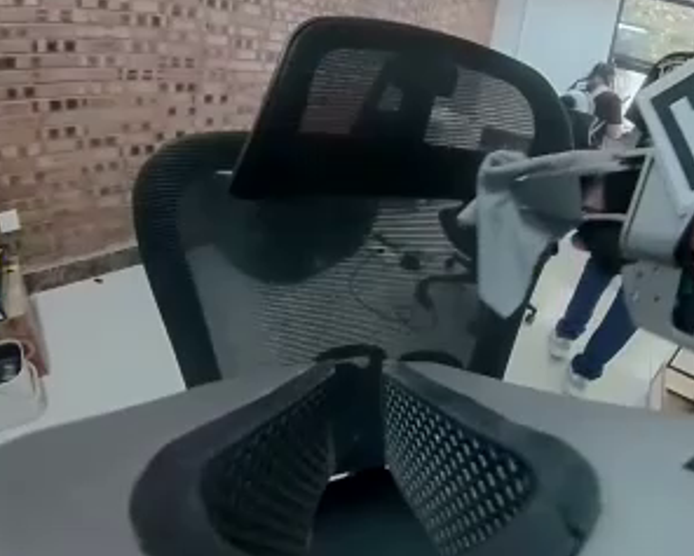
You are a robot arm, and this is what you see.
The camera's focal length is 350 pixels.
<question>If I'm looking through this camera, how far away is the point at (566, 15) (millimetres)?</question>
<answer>2585 mm</answer>
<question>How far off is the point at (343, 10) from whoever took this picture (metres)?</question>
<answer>1.745 m</answer>
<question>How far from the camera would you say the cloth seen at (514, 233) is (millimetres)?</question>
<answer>257 mm</answer>
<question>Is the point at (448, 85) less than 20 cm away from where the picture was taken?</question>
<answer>No</answer>
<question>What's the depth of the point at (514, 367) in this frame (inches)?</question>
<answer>63.5 in</answer>
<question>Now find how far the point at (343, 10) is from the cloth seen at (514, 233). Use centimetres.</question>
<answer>218.0 cm</answer>
